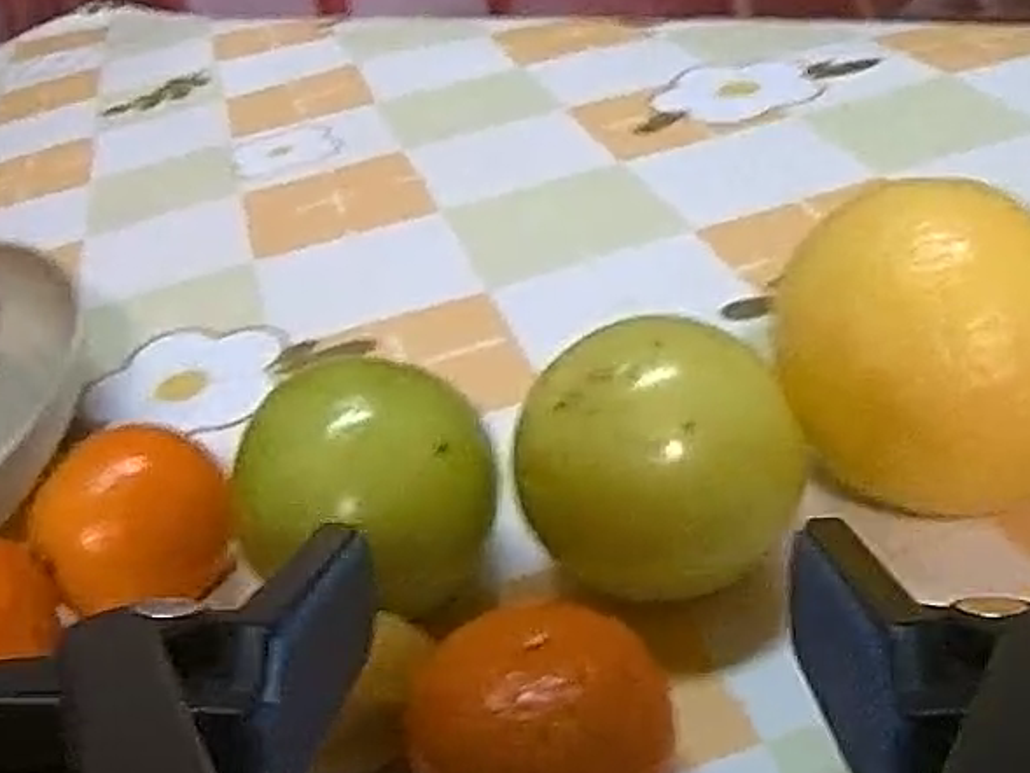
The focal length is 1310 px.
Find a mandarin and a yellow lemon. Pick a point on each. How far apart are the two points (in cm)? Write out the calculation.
Mandarin: at (539, 712), depth ~ 15.8 cm
Yellow lemon: at (948, 357), depth ~ 19.4 cm
Gap in the image plane ~ 7.4 cm
Depth gap = 19.4 - 15.8 = 3.6 cm
Distance = sqrt(gap in the image plane**2 + depth gap**2) = sqrt(7.4**2 + 3.6**2) = 8.2 cm
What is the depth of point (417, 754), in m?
0.165
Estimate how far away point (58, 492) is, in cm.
21.9
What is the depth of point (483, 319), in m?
0.315
